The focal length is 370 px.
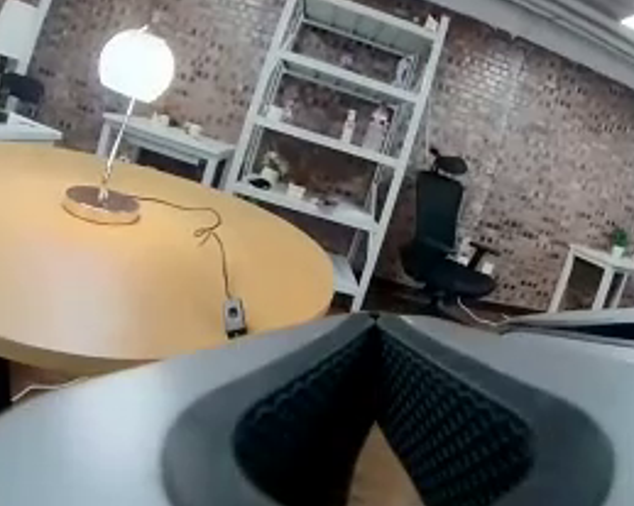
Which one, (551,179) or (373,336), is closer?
(373,336)

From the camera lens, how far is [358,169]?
8.954ft

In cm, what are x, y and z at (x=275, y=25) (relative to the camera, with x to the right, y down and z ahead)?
(-36.7, -169.1, 244.2)

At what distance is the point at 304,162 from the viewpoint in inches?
106.99

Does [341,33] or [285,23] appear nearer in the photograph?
[285,23]

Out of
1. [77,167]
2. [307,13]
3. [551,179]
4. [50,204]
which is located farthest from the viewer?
[551,179]

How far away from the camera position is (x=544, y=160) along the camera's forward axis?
106.49 inches

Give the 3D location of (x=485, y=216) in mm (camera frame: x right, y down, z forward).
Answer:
(1375, -250, 2850)

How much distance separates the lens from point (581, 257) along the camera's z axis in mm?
2937

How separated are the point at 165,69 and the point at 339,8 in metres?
1.793

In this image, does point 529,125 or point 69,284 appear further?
point 529,125

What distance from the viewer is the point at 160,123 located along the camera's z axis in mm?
2452

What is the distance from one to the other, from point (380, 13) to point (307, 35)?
0.803 metres

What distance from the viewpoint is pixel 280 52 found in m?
1.903

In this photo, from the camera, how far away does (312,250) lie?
94.6 centimetres

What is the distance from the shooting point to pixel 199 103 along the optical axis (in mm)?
2626

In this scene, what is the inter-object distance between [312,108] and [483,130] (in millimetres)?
1394

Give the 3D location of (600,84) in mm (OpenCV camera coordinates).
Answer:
(2571, -1374, 2488)

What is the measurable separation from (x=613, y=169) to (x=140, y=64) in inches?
147.39

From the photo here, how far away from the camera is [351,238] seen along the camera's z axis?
2.914 m

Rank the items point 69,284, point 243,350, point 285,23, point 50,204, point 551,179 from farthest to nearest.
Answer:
1. point 551,179
2. point 285,23
3. point 50,204
4. point 69,284
5. point 243,350

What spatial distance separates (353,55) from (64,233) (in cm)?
234.4

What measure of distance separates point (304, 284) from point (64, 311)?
41.2 centimetres
